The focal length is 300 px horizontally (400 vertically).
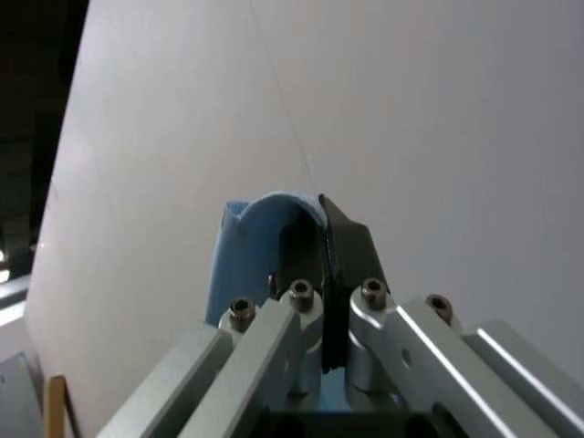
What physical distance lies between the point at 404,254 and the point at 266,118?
38.5 cm

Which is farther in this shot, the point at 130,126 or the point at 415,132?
the point at 130,126

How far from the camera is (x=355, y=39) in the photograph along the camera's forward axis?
538mm

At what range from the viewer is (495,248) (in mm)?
450

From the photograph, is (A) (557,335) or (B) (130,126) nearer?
(A) (557,335)

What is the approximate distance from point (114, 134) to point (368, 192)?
114.4 centimetres

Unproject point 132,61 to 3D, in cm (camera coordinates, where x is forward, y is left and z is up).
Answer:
(105.5, 56.2, 43.0)

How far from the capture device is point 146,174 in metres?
1.129

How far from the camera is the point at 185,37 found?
849mm

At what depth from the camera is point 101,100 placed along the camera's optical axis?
4.192 ft

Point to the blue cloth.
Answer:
(260, 237)

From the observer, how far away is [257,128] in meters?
0.726

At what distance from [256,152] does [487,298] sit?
0.532 meters

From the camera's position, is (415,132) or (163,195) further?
(163,195)

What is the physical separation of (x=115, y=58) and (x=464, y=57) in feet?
3.950

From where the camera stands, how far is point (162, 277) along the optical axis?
1.182 m

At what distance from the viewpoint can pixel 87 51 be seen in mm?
1272

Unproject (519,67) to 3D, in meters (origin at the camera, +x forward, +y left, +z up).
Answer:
(0.398, -0.314, 0.156)
